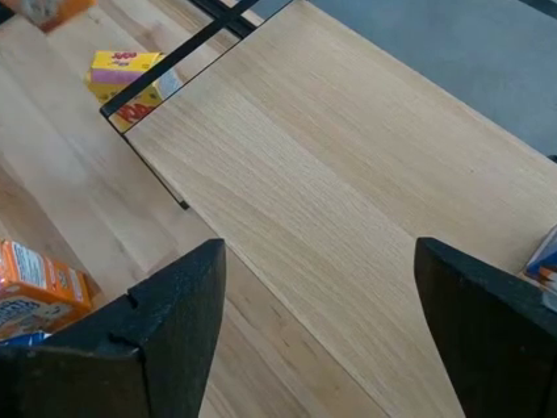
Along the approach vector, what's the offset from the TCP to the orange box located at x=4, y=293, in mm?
180 millimetres
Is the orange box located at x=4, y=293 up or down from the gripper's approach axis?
down
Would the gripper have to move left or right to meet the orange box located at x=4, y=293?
left
